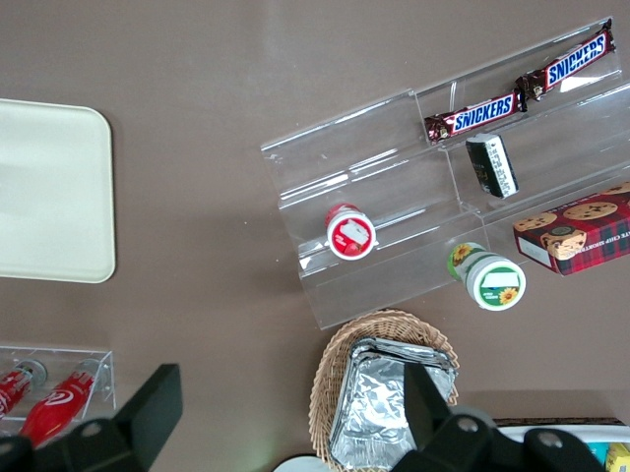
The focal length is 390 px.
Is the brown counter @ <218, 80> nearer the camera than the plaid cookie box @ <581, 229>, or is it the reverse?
the plaid cookie box
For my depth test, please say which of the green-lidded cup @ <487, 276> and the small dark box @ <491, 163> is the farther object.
the small dark box
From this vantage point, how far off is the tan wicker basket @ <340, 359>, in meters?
0.612 m
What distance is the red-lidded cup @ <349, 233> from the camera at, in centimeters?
40.7 cm
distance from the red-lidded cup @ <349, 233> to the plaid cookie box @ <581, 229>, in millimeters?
227 mm
